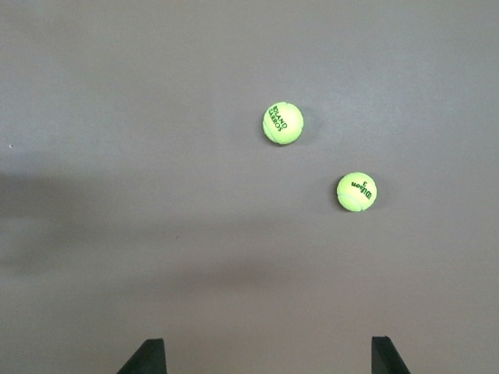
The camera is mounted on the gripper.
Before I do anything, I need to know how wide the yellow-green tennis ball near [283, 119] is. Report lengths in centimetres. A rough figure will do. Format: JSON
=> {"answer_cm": 7}
